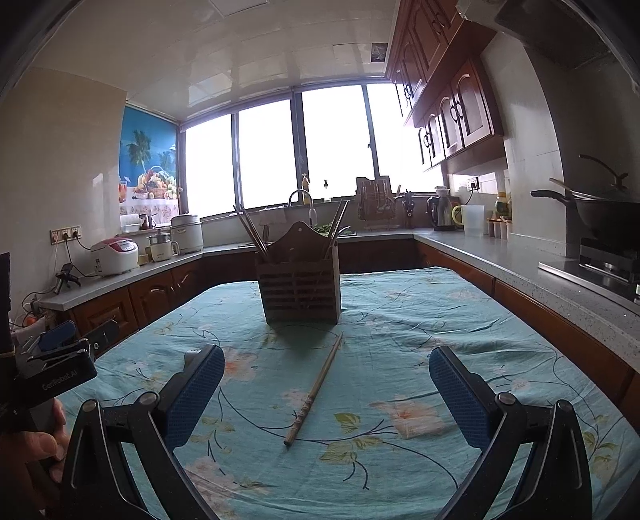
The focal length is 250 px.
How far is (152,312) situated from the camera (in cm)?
100.9

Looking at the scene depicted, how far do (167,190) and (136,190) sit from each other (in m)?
0.414

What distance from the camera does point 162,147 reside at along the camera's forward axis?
67.05 inches

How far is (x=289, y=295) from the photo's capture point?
0.415 metres

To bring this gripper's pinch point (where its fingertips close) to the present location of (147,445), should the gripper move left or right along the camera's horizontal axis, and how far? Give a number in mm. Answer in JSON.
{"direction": "left", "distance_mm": 49}

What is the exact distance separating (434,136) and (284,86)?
4.601ft

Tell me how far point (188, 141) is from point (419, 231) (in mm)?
2314

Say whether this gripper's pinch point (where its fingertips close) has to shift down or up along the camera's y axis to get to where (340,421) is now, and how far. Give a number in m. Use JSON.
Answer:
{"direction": "down", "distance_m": 0.097}

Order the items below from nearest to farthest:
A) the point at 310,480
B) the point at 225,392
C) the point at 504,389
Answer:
1. the point at 310,480
2. the point at 504,389
3. the point at 225,392

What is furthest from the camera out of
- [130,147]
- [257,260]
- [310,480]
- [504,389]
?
[130,147]

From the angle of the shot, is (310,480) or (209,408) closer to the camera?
(310,480)

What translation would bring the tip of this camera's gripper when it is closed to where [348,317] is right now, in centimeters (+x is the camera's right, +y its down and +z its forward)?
(4.1, 3.9, 29.9)

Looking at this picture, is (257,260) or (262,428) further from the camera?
(257,260)

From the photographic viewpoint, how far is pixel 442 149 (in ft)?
4.039

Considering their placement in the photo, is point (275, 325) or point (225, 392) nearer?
point (225, 392)

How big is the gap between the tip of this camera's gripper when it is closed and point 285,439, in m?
0.115

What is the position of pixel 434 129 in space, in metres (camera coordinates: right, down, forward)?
(0.708, -0.931, 1.273)

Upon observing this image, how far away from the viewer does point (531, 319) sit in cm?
32.8

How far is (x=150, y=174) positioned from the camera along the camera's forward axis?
1.605 m

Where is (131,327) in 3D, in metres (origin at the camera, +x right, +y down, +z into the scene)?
(-0.888, 0.244, 0.854)

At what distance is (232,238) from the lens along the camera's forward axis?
194.4cm

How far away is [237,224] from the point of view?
1.922 metres

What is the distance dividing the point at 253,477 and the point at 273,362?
0.176m

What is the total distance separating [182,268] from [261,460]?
139.6cm

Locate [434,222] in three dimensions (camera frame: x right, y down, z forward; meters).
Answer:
(0.666, -0.313, 1.367)

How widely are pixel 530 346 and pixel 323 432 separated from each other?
275mm

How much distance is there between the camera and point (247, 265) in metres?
1.466
